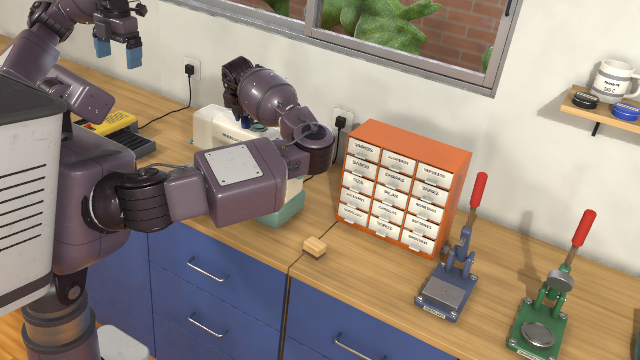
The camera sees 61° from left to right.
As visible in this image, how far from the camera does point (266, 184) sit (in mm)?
1081

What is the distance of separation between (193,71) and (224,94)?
2.807 feet

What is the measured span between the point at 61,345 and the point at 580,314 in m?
1.338

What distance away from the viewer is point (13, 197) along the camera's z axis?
35.77 inches

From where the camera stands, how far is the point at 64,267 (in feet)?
3.640

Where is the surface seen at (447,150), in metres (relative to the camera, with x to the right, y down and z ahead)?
(0.369, -0.085, 1.589)

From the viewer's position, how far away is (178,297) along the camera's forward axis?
190.0 centimetres

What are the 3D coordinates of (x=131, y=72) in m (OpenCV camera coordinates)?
(-0.859, -0.490, 2.499)

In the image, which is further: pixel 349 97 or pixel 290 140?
pixel 349 97

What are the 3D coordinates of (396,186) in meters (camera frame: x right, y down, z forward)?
(0.221, 0.019, 1.583)

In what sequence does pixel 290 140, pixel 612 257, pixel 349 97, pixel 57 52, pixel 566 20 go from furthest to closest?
pixel 349 97 > pixel 612 257 > pixel 566 20 > pixel 57 52 > pixel 290 140

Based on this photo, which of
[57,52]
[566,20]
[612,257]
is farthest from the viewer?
[612,257]

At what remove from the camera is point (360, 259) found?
63.47 inches

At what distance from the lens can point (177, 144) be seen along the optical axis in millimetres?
2076

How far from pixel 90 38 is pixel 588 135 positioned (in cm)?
214.3

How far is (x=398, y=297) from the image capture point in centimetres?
149.1

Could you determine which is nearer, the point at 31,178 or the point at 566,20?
the point at 31,178

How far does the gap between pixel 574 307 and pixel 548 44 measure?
2.444 feet

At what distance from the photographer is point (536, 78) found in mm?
1613

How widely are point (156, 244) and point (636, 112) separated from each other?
1466 millimetres

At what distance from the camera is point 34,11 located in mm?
1432

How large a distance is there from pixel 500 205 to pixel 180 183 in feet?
3.869

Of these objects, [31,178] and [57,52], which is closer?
[31,178]
